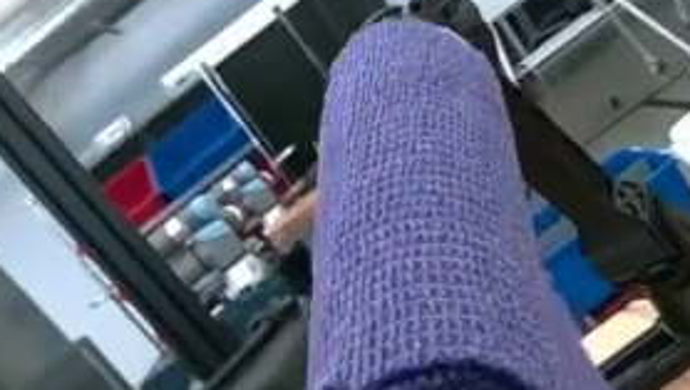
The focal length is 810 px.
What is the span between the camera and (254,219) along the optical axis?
9.565ft

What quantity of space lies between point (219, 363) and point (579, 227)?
0.318 m

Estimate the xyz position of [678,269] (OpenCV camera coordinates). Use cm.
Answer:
(29.0, 6.4, 66.9)

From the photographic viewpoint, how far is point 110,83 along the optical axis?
4.873m

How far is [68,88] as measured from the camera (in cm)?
487.2

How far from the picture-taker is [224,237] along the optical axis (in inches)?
103.07

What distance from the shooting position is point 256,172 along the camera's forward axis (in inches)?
140.34

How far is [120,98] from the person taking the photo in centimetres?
487.0

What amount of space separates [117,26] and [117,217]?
175.35 inches

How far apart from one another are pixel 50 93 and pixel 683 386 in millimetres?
4704

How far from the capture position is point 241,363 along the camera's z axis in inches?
14.76

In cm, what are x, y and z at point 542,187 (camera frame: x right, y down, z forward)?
(15.8, -0.6, 63.4)

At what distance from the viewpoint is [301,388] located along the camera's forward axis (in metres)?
0.341

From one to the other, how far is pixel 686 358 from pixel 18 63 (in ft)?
15.573

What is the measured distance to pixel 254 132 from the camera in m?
4.035

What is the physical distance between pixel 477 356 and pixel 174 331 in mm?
615

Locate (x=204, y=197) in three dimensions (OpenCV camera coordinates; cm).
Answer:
(-47.0, 1.6, 282.1)
